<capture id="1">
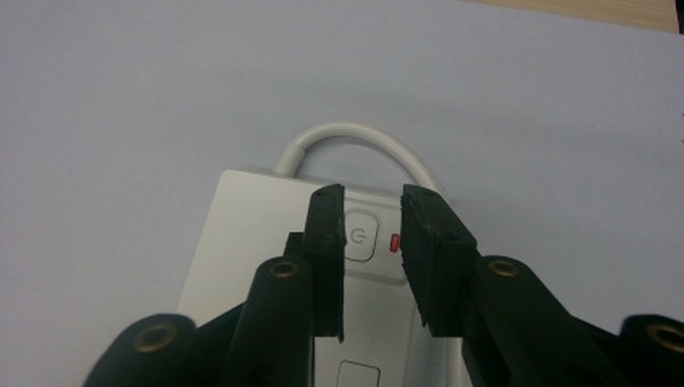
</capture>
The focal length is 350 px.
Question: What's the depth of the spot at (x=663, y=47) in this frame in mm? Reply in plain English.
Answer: Seen from the camera, the spot at (x=663, y=47) lies at a depth of 187 millimeters.

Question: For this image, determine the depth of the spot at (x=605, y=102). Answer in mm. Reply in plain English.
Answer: The spot at (x=605, y=102) lies at roughly 178 millimeters from the camera.

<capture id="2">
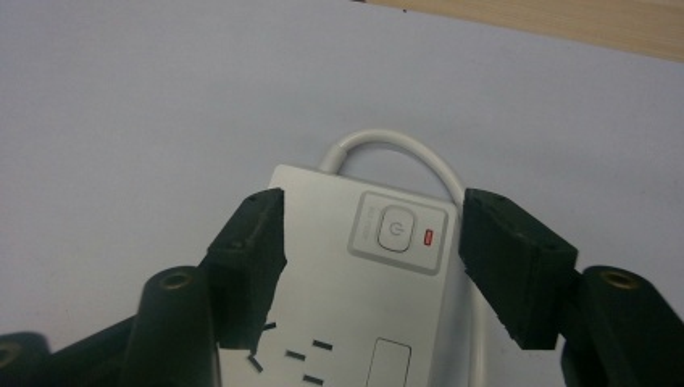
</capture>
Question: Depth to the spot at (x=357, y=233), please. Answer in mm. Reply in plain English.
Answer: From the lens, the spot at (x=357, y=233) is about 149 millimeters away.

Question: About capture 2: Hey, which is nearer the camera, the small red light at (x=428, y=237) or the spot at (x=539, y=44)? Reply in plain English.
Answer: From the camera's viewpoint, the closer of the small red light at (x=428, y=237) and the spot at (x=539, y=44) is the small red light at (x=428, y=237).

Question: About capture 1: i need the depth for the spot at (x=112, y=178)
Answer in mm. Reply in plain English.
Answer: From the lens, the spot at (x=112, y=178) is about 171 millimeters away.

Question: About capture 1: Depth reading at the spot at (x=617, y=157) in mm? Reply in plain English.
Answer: The camera sees the spot at (x=617, y=157) at a depth of 168 millimeters.

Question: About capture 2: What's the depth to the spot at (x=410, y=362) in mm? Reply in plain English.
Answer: Looking through the camera, the spot at (x=410, y=362) is about 132 millimeters away.

